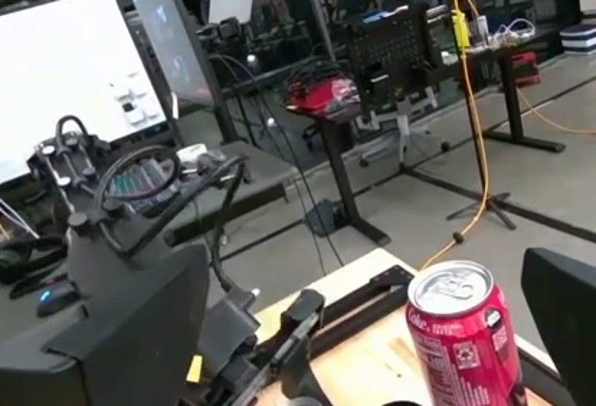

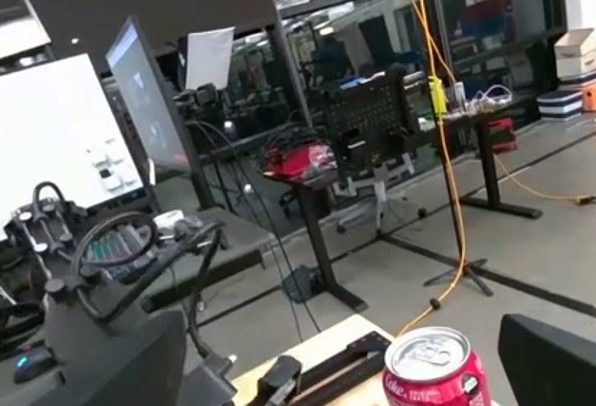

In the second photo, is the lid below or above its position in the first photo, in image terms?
below
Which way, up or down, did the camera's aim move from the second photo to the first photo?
down
